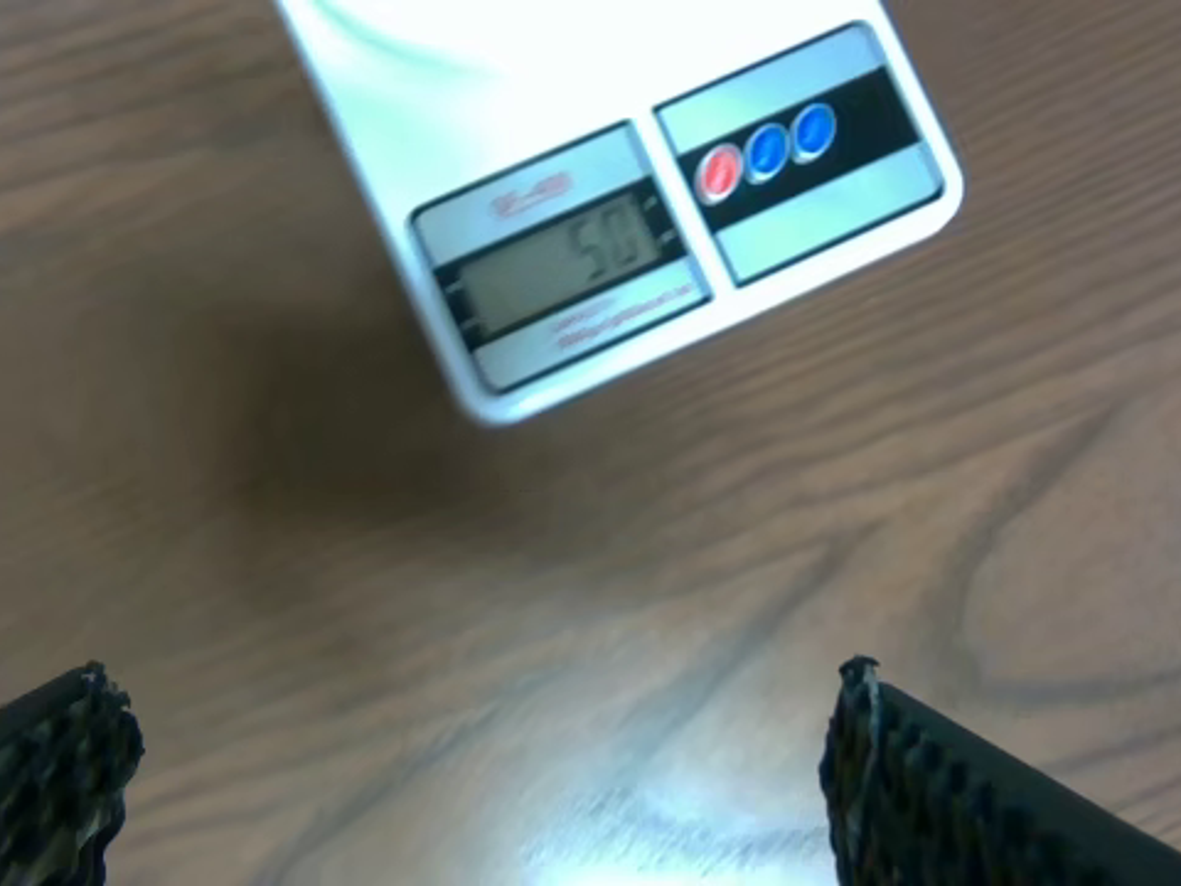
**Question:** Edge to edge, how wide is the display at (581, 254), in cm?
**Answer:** 2.0 cm.

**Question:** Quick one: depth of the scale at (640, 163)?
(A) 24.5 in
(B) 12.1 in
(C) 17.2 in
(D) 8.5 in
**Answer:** (D)

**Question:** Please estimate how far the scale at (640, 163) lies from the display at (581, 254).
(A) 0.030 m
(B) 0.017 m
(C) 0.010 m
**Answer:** (A)

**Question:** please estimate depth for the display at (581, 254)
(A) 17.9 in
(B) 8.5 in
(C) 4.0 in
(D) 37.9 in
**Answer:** (B)

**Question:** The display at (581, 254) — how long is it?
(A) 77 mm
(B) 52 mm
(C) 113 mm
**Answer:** (B)

